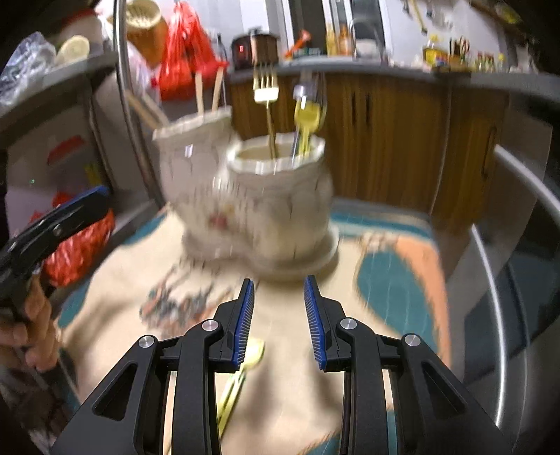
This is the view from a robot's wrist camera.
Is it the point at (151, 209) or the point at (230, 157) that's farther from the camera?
It's the point at (151, 209).

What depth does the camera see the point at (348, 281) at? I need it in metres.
I'd estimate 0.199 meters.

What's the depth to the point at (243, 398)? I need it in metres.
It's about 0.120 meters away.

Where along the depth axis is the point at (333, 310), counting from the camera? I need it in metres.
That's 0.089 meters.

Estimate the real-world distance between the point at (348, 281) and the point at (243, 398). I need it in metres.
About 0.142 meters, straight-line.

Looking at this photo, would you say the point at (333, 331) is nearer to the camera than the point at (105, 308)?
Yep.

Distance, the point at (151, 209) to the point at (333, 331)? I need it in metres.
About 0.573 meters apart.

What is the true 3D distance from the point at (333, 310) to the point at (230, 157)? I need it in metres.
roughly 0.137 meters

